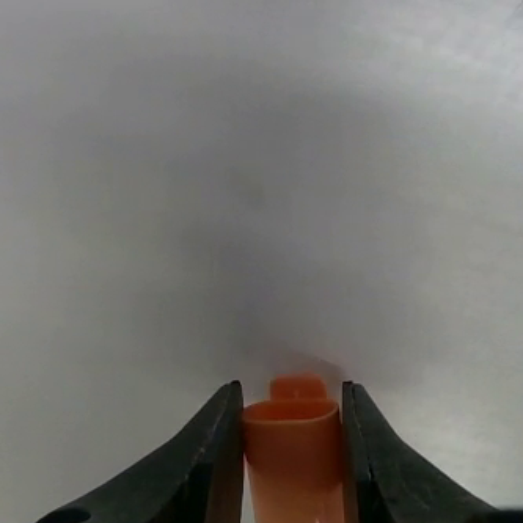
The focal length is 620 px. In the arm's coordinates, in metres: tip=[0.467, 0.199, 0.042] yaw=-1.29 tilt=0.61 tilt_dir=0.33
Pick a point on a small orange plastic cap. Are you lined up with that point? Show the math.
Small orange plastic cap: pixel (294, 484)
Where the gripper would land, going straight down: (295, 396)
Gap right in the image ≈ 0.000 m
Gap up in the image ≈ -0.015 m
Image right, in the arm's axes = (cos(yaw), sin(yaw)) = (cos(-1.29), sin(-1.29)) = (0.277, -0.961)
Image up, in the arm's axes = (-sin(yaw), cos(yaw)) = (0.961, 0.277)
Move = gap right · image right + gap up · image up = 0.000 · (0.277, -0.961) + (-0.015) · (0.961, 0.277) = (-0.014, -0.004) m
Goal = tip + move = (0.467, 0.199) + (-0.014, -0.004) = (0.453, 0.195) m
Length of the move = √((-0.014)² + (-0.004)²) = 0.015 m
Lined up (within 0.02 m)? 0.015 < 0.02, so yes
